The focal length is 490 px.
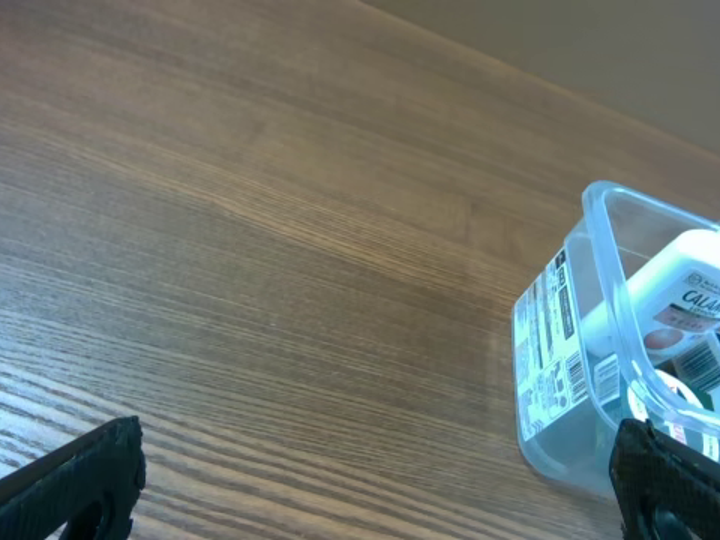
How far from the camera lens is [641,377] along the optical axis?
16.7 centimetres

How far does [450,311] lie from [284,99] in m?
0.210

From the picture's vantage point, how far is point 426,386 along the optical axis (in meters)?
0.255

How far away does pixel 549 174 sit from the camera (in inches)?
16.79

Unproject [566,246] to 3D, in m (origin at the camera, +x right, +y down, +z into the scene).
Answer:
(0.106, -0.012, 0.245)

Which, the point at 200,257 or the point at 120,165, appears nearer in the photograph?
the point at 200,257

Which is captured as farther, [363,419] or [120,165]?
[120,165]

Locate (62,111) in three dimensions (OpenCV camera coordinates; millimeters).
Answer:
(-181, -96, 302)

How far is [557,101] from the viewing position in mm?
529

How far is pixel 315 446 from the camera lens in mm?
219

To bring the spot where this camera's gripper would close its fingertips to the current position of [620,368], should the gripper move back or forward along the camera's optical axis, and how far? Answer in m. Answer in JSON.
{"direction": "forward", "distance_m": 0.079}

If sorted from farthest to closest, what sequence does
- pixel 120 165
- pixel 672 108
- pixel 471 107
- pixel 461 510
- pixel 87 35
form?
1. pixel 672 108
2. pixel 471 107
3. pixel 87 35
4. pixel 120 165
5. pixel 461 510

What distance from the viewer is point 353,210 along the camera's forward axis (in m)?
0.322

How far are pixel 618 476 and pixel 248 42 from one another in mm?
423

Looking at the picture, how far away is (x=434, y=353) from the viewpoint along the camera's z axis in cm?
27.0

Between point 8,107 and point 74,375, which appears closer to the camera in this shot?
point 74,375

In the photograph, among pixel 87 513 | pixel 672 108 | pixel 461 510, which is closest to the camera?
pixel 87 513

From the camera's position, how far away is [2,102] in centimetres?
29.2

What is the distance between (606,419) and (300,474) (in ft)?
0.419

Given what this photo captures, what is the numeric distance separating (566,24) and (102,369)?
1.771 ft

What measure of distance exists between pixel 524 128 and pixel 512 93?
6.2 cm

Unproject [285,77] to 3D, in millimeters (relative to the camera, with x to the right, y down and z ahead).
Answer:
(-60, -156, 397)

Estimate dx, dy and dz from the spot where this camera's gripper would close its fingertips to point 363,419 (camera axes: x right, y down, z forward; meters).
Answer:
(-0.001, 0.038, 0.138)

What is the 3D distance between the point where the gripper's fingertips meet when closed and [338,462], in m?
0.133

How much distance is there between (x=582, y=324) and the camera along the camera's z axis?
0.691 feet

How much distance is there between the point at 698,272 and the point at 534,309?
0.081 metres

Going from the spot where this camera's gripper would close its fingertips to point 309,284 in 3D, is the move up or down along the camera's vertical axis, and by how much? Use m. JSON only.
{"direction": "up", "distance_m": 0.026}
